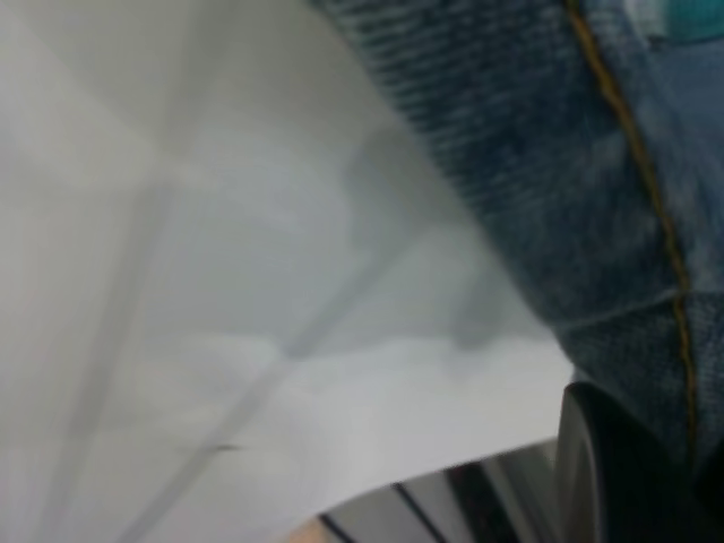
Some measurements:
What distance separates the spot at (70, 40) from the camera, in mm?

Around 89 mm.

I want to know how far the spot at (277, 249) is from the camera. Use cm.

Around 12.0 cm.

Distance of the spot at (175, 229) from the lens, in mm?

About 112 mm.

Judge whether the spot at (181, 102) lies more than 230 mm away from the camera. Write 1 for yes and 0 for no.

0

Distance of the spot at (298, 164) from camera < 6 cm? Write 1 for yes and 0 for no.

0

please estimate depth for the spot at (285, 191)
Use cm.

Roughly 11.2 cm from the viewpoint.

